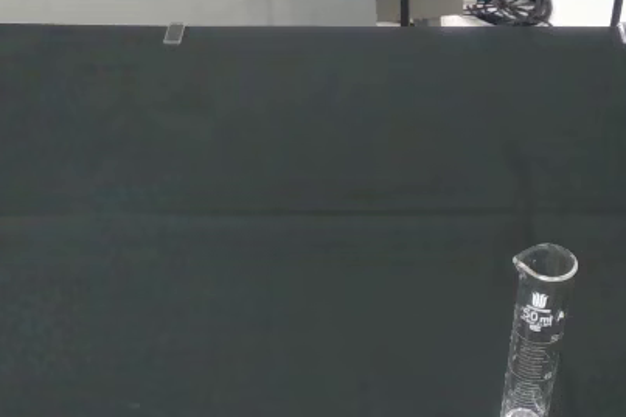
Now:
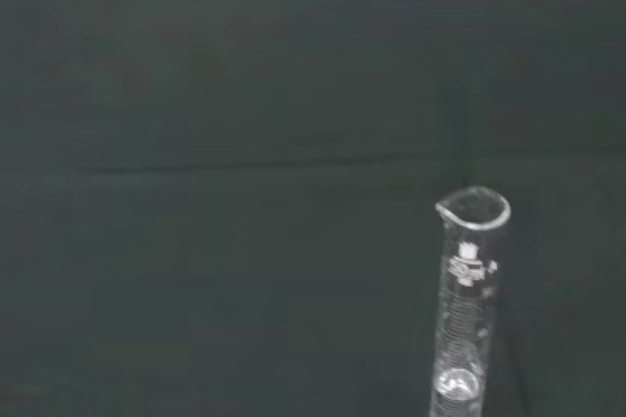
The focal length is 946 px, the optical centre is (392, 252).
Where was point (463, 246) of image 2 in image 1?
[535, 296]
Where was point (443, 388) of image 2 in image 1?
out of view
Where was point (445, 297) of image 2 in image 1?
[515, 341]
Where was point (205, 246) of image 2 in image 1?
[289, 286]
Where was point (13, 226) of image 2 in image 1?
[117, 260]
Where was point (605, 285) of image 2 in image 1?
out of view
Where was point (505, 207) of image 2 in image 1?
[574, 262]
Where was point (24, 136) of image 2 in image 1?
[127, 178]
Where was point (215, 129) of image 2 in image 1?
[299, 179]
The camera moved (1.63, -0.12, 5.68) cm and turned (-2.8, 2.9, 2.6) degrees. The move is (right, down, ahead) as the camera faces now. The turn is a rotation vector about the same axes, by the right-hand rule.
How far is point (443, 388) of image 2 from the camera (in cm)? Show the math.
Same point in image 1: out of view, so can't triangulate
Estimated depth ≈ 47.8 cm
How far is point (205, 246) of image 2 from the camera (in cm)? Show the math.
Same point in image 1: (289, 286)
Lens distortion: small
Without the rotation = (289, 286) rotated by (2.8, -2.9, -2.6) degrees = (241, 246)
Disparity in x = 241 - 205 = 36 px
Pixels from centre = 241 - 392 = -151 px
Depth = (focal length · move right - pixels from centre · move ahead) / disparity = (946 · 1.63 - (-151) · 5.68) / 36 = (1541.98 - (-857.68)) / 36 = 2399.66 / 36 = 66.7 cm
